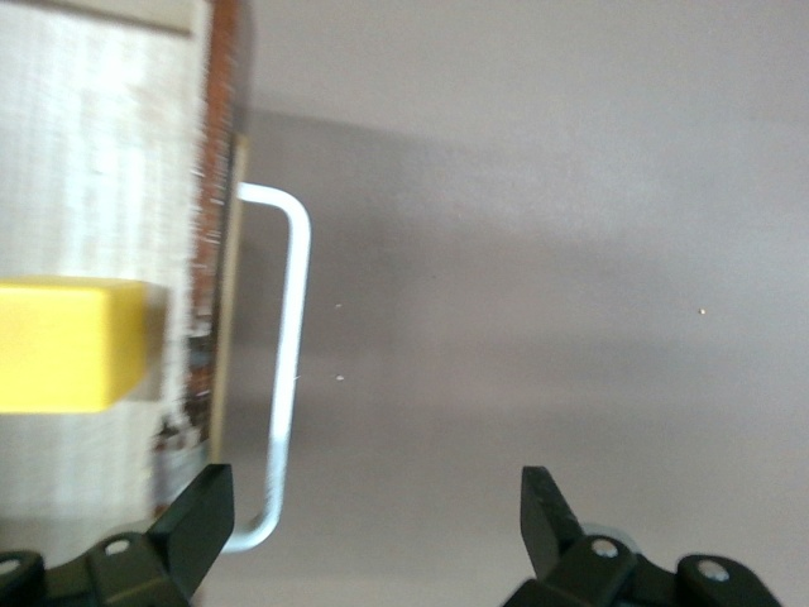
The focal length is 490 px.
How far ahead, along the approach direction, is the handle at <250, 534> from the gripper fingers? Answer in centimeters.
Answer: ~5.6 cm
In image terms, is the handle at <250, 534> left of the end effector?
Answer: yes
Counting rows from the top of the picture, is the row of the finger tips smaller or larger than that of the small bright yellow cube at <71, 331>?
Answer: larger
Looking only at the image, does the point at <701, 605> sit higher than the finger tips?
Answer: no
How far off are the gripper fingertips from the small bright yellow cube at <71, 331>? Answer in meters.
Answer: ~0.129 m
